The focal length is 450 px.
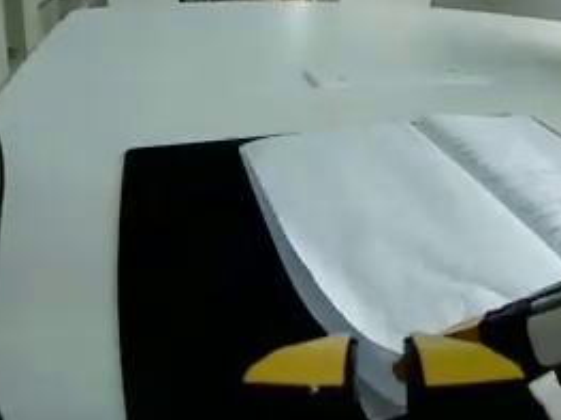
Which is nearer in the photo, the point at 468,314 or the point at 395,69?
the point at 468,314

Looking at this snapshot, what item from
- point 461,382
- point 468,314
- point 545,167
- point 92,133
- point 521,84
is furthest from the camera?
point 521,84

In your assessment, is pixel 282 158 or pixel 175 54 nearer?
pixel 282 158

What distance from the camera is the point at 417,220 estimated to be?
1.084 ft

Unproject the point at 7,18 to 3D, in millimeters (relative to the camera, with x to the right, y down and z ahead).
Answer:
(-1985, -1172, 2501)

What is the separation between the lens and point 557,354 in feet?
0.439

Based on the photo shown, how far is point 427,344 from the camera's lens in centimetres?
10.4

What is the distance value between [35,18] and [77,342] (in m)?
3.481

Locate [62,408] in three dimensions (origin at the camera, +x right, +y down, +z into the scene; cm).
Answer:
(-12.0, 10.8, 20.3)

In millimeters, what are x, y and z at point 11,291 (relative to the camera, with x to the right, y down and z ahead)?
(-186, 62, 265)

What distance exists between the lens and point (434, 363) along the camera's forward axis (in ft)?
0.306

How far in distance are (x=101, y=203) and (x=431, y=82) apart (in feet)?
1.579

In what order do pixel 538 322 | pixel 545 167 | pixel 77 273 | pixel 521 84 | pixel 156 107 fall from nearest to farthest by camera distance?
pixel 538 322 < pixel 77 273 < pixel 545 167 < pixel 156 107 < pixel 521 84

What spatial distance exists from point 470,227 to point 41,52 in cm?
72.7

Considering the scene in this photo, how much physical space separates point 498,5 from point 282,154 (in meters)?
3.293

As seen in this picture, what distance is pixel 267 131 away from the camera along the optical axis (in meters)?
0.461

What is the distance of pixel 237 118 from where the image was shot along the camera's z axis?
0.484 m

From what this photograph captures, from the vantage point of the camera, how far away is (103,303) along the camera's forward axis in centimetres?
26.7

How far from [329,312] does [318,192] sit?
0.127 meters

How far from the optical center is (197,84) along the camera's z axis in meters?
0.563

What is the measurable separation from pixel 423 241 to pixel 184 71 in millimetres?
431

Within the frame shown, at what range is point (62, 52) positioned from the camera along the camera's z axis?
672mm

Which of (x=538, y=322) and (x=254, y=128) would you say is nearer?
(x=538, y=322)
